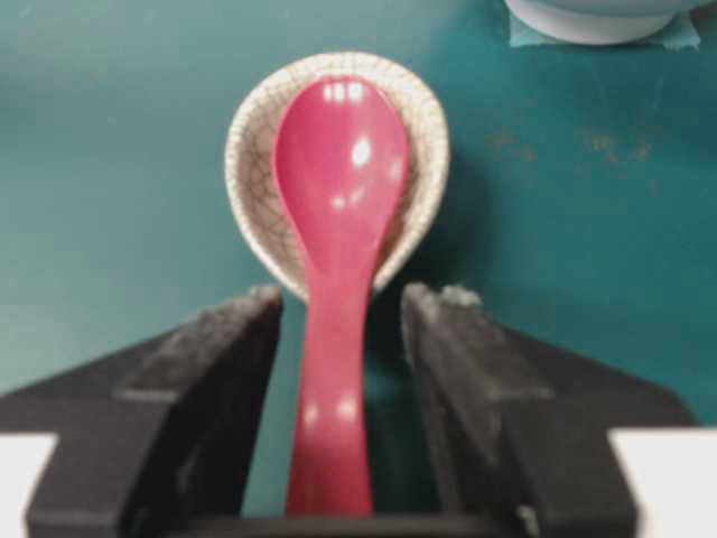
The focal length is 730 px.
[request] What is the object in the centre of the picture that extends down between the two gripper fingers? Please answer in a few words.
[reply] A pinkish-red spoon
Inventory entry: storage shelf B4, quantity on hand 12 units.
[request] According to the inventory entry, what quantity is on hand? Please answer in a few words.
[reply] 12 units
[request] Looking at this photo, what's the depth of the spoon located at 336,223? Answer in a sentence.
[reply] The camera sees the spoon located at 336,223 at a depth of 7.6 inches.
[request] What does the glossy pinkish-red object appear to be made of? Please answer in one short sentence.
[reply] It appears to be made of plastic.
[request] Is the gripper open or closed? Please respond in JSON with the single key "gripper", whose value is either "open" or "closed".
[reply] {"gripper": "open"}
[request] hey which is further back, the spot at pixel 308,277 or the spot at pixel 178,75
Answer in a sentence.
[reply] Checking the spot at pixel 308,277 against the spot at pixel 178,75, the farther from the camera turns out to be the spot at pixel 178,75.
